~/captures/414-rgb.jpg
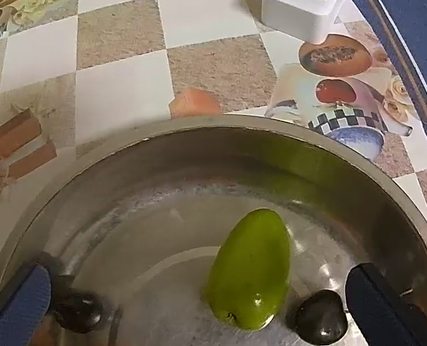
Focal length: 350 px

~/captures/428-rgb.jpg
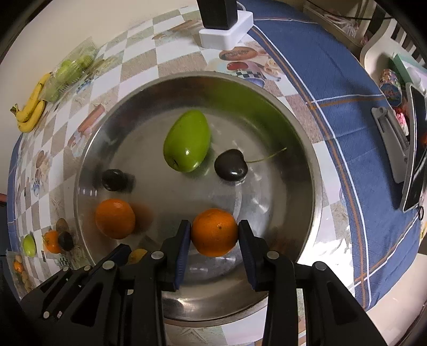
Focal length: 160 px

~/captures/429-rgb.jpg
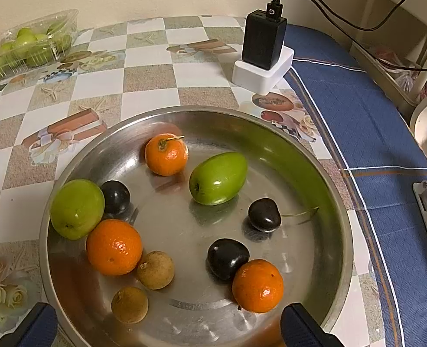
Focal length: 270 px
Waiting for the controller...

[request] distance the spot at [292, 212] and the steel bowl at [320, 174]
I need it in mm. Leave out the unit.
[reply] 42
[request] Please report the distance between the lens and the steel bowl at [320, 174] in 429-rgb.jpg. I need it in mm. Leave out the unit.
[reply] 218
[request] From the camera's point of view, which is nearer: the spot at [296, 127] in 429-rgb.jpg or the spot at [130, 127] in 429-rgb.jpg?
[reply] spot at [130, 127] in 429-rgb.jpg
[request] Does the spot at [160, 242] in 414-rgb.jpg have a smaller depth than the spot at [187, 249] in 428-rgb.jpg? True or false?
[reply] false
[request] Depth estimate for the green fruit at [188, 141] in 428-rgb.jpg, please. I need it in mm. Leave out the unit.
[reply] 121
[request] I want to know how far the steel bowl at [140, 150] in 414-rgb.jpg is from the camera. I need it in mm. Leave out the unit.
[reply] 174
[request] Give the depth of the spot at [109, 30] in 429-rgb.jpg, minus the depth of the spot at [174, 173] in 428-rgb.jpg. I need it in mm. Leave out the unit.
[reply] 271
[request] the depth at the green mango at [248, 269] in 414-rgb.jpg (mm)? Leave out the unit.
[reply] 145
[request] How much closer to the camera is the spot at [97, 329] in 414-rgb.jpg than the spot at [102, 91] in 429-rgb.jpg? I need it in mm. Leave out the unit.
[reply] 140
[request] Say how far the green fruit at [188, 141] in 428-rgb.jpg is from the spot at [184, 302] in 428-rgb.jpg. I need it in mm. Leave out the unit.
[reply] 142
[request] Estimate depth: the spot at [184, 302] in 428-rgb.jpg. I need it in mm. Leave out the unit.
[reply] 120
